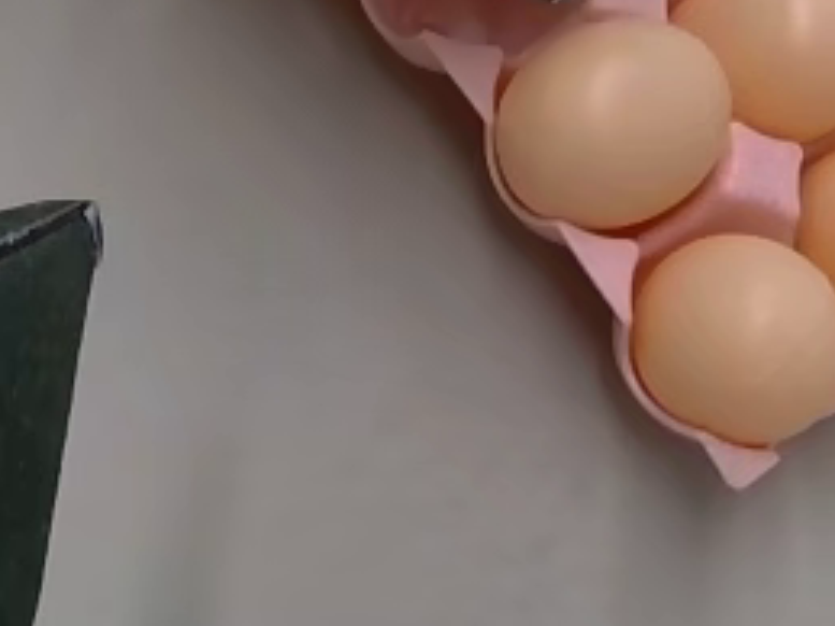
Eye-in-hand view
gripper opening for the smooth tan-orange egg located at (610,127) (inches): 1.7
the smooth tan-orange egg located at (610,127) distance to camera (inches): 9.0
